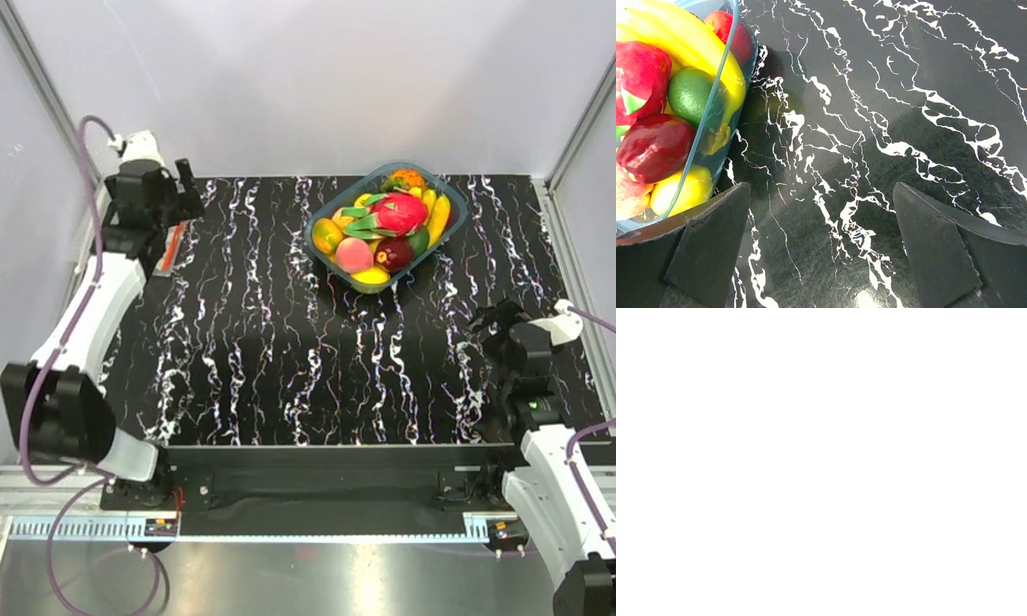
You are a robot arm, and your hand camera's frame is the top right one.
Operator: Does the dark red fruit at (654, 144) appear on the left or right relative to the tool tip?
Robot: left
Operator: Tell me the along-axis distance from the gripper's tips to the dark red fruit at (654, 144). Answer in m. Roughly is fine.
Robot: 0.11
